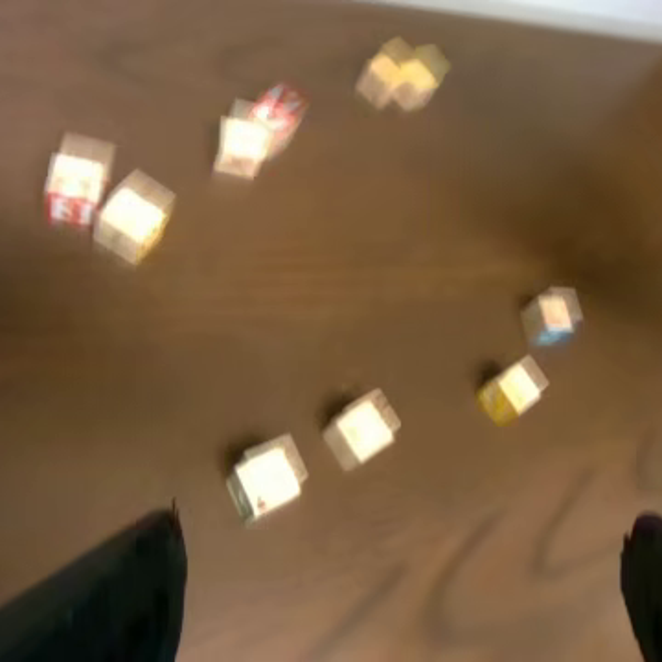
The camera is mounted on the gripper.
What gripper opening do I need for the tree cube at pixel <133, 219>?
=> Around 3.7 cm
